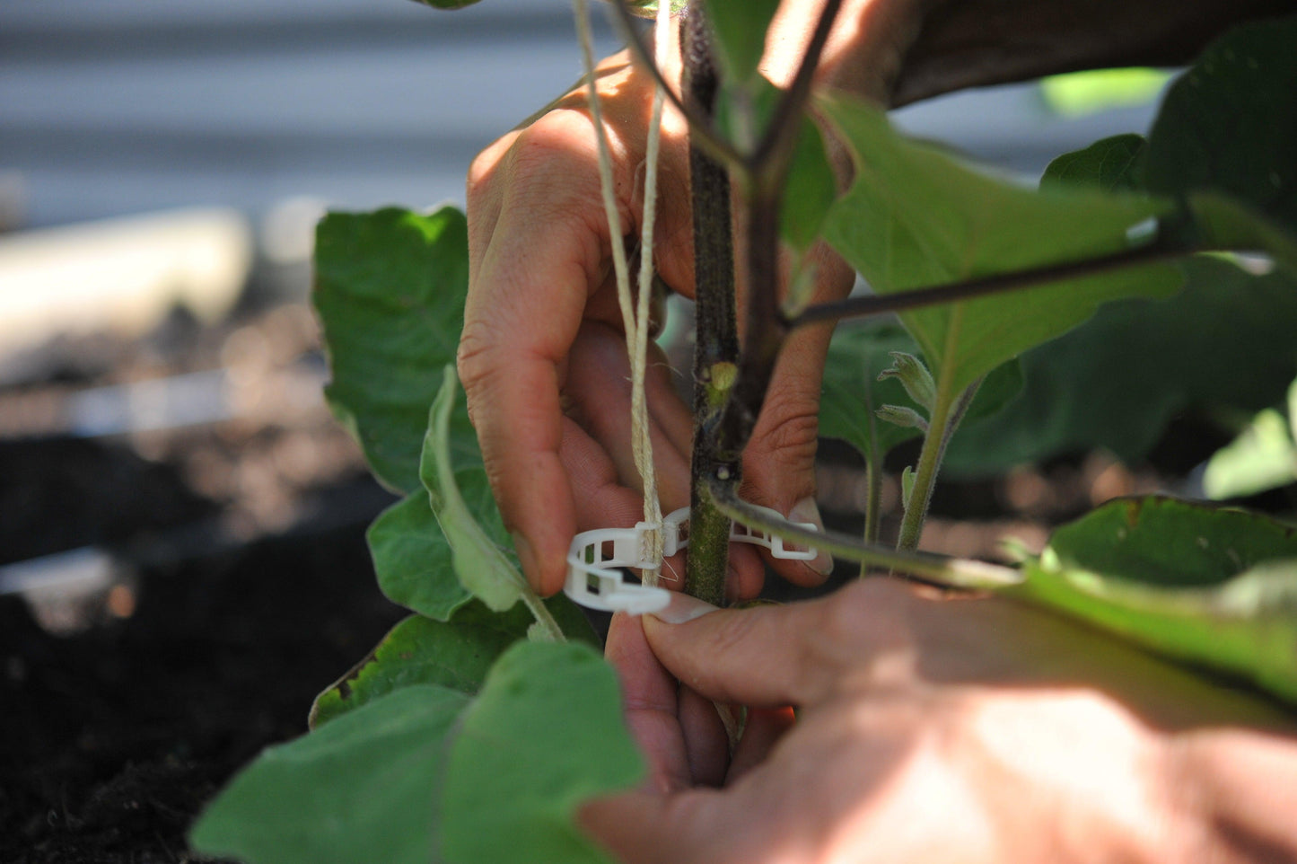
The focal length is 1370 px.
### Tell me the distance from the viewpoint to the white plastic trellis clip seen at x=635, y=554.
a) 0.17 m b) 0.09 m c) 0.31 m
c

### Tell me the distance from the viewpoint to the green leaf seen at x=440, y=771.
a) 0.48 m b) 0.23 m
b

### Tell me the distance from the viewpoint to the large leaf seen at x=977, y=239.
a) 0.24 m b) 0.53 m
a

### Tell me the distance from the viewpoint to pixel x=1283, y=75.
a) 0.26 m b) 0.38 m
a

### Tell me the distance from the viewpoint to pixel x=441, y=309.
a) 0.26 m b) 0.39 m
b

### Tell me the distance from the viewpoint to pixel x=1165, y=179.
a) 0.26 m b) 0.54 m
a

